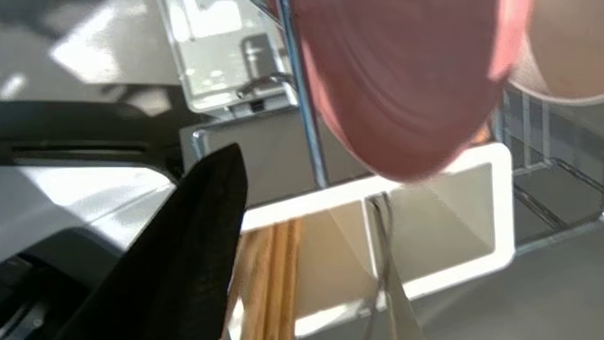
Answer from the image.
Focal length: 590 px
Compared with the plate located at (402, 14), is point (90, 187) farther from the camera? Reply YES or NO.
YES
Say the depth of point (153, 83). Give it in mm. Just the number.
857
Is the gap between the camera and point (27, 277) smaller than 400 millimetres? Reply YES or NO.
NO
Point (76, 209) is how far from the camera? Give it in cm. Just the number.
64
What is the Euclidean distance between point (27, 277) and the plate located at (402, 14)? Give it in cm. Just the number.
61
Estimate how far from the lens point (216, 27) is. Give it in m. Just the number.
0.62
